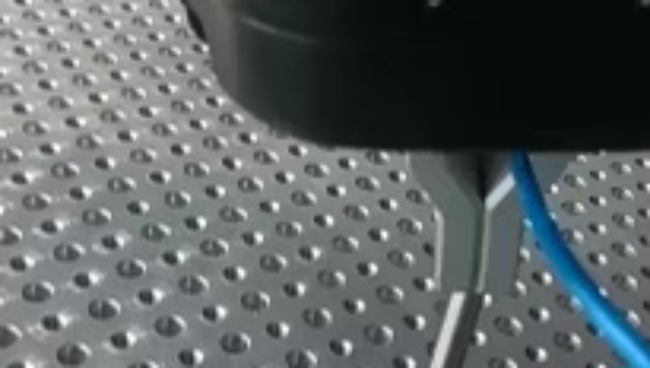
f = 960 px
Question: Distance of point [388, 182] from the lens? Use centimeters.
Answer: Maybe 36.8cm.

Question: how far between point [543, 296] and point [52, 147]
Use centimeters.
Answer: My estimate is 18.2cm.

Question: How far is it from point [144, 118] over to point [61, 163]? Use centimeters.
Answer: roughly 4.3cm

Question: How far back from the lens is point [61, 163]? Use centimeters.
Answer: Roughly 34.7cm.

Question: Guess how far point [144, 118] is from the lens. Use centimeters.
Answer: About 37.9cm from the camera.

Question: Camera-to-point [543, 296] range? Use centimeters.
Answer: That's 32.4cm.

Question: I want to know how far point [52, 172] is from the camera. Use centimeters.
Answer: I'd say 34.4cm.

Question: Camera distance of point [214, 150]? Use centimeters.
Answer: 36.8cm.

